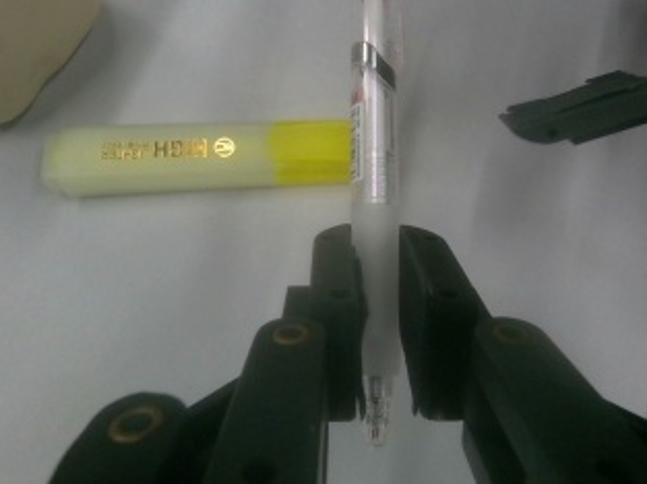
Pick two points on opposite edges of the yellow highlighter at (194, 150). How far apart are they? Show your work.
True size ≈ 2.3 cm
Edge pixels: (194, 125), (196, 189)
Apparent size = sqrt((196 - 194)^2 + (189 - 125)^2) = 64 px
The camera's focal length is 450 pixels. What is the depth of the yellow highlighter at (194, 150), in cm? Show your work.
Depth = focal length * true size / apparent size = 450 * 2.3 / 64 = 16.2 cm
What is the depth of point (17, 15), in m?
0.143
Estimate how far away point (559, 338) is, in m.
0.172
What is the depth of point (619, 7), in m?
0.219
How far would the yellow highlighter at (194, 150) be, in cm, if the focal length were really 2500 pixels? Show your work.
Depth = focal length * true size / apparent size = 2500 * 2.3 / 64 = 89.8 cm
